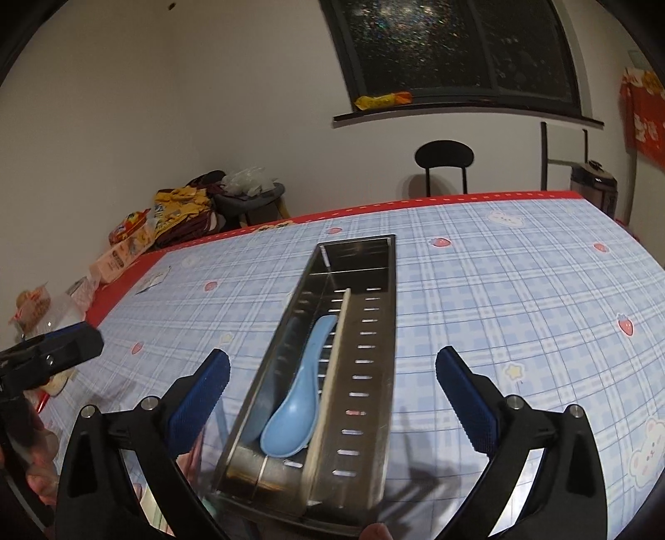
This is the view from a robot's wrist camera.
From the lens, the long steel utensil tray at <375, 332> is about 23 centimeters away.
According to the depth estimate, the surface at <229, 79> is 92 centimeters from the camera.
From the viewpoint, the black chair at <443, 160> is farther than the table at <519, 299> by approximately 66 centimeters.
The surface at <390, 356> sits 16 centimeters from the camera.
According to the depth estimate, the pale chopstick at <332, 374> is 20 centimeters from the camera.
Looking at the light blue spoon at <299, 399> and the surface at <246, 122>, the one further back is the surface at <246, 122>.
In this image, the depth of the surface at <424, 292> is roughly 26 centimeters.
